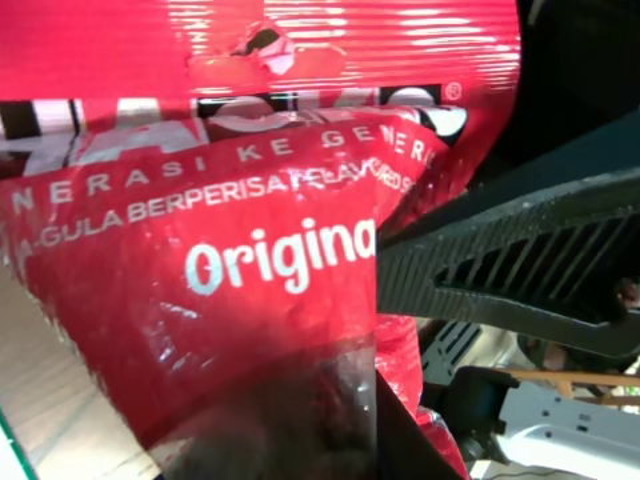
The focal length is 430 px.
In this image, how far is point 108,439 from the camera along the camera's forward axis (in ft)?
1.169

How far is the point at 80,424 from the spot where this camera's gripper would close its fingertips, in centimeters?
33.7

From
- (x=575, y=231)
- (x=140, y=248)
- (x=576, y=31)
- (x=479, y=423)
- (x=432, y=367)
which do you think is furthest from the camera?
(x=432, y=367)

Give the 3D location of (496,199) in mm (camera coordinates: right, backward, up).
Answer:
(31, -77, 7)

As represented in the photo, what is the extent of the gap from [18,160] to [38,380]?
341mm

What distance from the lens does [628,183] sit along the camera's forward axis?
0.073 m

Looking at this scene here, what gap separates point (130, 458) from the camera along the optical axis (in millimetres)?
365

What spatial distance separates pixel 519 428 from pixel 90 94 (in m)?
0.436

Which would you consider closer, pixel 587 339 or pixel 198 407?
pixel 198 407

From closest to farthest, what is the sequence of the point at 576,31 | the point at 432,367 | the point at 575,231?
the point at 575,231
the point at 576,31
the point at 432,367

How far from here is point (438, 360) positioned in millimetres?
597

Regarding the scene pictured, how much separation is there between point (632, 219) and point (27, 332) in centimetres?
39.1

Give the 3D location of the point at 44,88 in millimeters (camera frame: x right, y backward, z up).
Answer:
(-45, -68, 25)

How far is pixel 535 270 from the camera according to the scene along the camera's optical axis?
8.9 centimetres

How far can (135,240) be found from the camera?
0.060 m

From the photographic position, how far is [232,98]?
0.085 metres

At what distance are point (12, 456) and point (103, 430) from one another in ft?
0.217

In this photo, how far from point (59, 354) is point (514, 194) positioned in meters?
0.379

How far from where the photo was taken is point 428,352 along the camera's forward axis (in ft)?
1.927

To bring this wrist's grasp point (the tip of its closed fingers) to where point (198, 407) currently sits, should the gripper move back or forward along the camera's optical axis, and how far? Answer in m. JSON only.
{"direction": "back", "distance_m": 0.034}

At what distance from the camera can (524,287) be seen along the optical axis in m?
0.092

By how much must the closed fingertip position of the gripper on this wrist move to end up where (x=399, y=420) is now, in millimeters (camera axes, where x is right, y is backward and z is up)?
(18, 25, 5)

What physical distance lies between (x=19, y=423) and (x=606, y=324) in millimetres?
390

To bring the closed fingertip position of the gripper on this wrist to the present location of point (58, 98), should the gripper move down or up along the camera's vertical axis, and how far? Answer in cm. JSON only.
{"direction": "up", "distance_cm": 5.7}

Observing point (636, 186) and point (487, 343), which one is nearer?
point (636, 186)

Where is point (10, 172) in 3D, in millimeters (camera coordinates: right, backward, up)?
(-49, -66, 11)

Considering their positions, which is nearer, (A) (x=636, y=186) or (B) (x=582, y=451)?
(A) (x=636, y=186)
